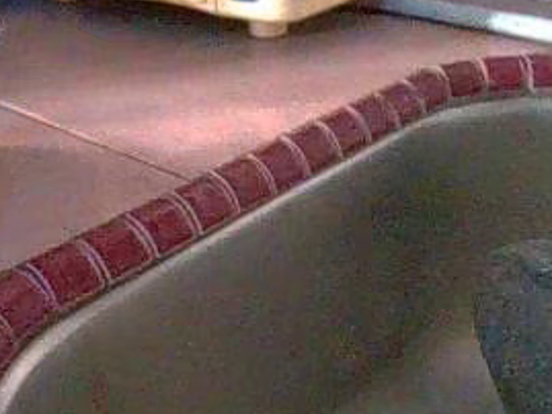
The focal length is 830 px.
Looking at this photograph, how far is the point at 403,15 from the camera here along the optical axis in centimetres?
43.8

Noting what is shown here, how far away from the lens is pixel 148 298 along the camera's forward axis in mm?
251

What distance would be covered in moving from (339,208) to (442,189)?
0.064 meters

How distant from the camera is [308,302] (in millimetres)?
321

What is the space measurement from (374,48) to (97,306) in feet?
0.697

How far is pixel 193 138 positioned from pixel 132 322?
3.60 inches

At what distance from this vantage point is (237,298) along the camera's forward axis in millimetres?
286

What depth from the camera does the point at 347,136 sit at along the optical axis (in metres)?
0.324

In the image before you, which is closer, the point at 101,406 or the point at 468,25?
the point at 101,406

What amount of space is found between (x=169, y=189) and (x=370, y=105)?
101 millimetres

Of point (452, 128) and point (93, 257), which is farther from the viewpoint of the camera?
point (452, 128)

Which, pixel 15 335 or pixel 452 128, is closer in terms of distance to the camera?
pixel 15 335

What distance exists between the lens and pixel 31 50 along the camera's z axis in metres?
0.410

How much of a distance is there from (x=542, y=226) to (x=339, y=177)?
0.381 feet

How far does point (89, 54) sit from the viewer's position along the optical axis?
398mm

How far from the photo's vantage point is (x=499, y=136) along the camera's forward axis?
14.44 inches

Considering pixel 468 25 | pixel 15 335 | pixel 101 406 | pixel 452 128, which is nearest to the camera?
pixel 15 335

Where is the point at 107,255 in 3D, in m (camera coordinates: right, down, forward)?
(-0.052, 0.015, 0.246)

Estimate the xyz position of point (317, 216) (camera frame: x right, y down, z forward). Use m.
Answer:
(0.014, 0.003, 0.311)

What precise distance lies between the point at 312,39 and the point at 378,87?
0.203 feet

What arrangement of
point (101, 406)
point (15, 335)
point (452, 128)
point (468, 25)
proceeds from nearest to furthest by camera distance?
point (15, 335) → point (101, 406) → point (452, 128) → point (468, 25)

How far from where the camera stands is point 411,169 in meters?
0.352

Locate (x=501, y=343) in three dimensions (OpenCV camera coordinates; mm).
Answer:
(26, 16, 100)
